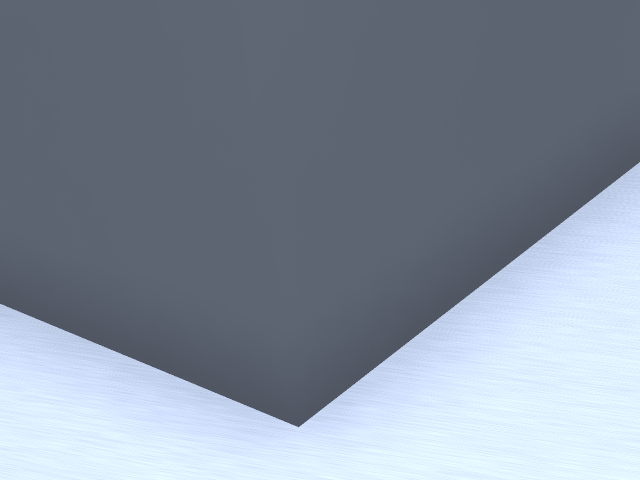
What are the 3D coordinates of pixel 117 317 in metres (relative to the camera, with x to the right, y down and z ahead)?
(-0.071, 0.027, 0.474)

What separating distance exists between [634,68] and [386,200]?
164mm

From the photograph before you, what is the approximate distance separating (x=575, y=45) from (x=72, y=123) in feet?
0.632

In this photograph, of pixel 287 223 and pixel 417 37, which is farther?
pixel 417 37

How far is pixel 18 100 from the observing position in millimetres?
456

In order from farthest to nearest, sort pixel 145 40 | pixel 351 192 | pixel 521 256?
pixel 521 256 → pixel 351 192 → pixel 145 40

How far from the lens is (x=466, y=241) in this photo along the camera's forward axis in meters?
0.483

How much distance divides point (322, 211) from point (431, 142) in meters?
0.057

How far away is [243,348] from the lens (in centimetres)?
43.2

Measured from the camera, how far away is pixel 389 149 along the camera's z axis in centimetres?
43.4

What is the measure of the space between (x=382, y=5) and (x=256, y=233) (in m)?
0.080

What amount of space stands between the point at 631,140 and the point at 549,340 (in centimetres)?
13.8

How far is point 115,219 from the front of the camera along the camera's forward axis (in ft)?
1.472

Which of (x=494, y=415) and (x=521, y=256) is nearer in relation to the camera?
(x=494, y=415)

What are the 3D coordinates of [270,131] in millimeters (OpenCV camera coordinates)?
(-14, -31, 388)

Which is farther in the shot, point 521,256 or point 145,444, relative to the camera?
point 521,256

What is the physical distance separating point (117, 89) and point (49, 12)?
34mm

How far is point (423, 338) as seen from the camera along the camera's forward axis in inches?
18.48

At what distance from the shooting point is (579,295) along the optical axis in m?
0.483

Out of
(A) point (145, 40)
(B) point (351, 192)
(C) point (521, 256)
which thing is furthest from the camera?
(C) point (521, 256)

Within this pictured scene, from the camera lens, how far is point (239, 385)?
443 mm

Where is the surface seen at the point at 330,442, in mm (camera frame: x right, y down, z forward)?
(3, 63, 422)

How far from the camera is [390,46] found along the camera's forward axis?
423 millimetres
